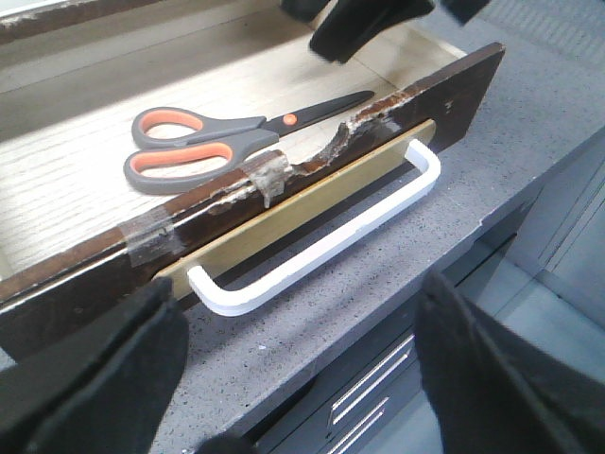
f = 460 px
Question: How far is point (x=64, y=75) from where the picture was taken (m)? Digits only.
Answer: 0.359

Question: If you measured straight from point (x=106, y=385) to point (x=251, y=129) with a ruler, what would you get (m)? Digits only.
Answer: 0.263

Question: Check which of point (x=55, y=360) and point (x=569, y=218) is farther from the camera.
Answer: point (x=569, y=218)

